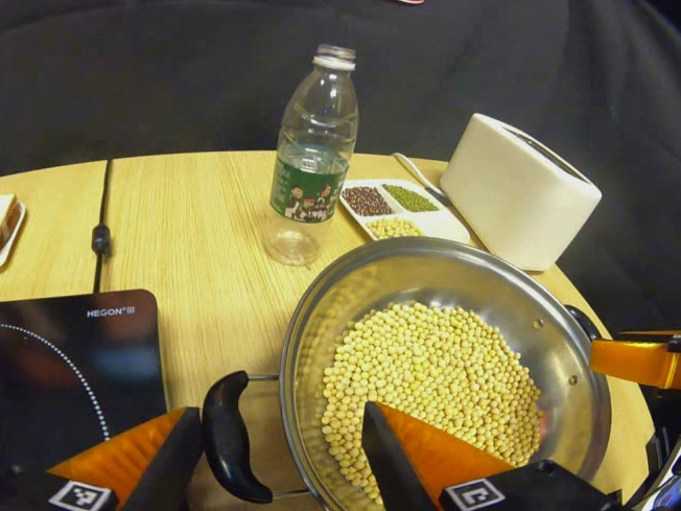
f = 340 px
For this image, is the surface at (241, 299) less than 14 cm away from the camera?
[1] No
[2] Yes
1
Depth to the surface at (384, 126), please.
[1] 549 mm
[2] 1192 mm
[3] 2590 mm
1
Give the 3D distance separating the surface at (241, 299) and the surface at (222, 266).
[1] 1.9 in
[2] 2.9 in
1
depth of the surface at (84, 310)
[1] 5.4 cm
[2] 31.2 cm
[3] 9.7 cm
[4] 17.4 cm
4
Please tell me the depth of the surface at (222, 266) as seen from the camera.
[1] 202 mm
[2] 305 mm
2
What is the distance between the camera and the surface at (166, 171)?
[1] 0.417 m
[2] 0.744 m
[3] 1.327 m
1
